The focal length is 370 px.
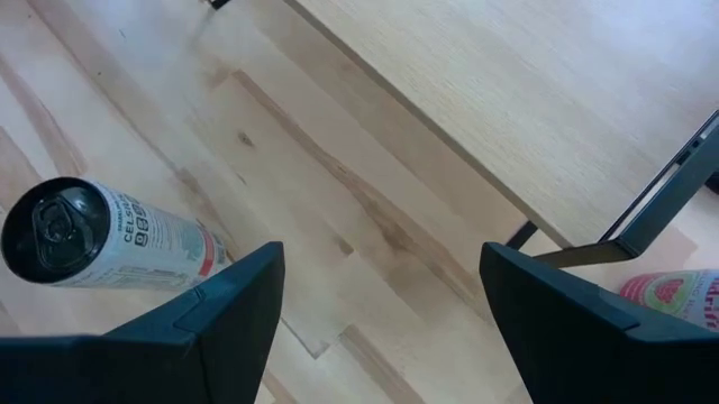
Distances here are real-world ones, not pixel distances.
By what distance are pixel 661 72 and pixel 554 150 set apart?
3.10 inches

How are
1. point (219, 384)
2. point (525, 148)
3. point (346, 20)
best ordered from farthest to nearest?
point (346, 20)
point (525, 148)
point (219, 384)

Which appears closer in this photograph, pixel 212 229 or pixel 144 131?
pixel 212 229

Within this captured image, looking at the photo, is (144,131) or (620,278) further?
(144,131)

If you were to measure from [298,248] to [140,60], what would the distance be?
272mm

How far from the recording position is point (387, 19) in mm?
217

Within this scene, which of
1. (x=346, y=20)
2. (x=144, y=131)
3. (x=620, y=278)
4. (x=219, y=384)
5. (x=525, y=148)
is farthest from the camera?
(x=144, y=131)

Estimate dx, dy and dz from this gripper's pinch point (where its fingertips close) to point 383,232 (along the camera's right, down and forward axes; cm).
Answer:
(1.3, 1.0, 22.3)

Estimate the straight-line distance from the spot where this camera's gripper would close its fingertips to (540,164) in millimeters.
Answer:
123

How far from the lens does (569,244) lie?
0.180m

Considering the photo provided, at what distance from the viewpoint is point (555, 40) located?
0.208 metres

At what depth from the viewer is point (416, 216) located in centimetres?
33.5

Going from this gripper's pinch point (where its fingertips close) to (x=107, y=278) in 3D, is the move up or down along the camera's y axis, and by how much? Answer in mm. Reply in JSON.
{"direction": "down", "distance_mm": 23}

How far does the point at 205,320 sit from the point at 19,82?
0.492 m

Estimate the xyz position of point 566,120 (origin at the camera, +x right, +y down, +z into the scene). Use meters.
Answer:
(0.112, -0.043, 0.195)

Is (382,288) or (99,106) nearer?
(382,288)

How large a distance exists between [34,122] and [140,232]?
292 mm

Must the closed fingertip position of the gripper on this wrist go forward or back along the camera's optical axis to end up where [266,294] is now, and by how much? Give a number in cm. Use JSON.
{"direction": "back", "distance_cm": 2.1}

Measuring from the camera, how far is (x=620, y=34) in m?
0.208

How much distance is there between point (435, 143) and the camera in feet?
1.159

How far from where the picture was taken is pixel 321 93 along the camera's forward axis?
37.2cm

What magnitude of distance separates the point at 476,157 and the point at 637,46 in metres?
0.116

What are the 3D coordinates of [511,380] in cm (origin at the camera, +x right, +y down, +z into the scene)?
(12.6, 14.7, 29.7)

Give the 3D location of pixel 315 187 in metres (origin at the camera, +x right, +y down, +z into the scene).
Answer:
(-0.040, -0.012, 0.346)

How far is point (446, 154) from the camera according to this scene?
350 millimetres

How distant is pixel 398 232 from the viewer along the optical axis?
0.332 meters

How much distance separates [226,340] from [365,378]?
26.5 centimetres
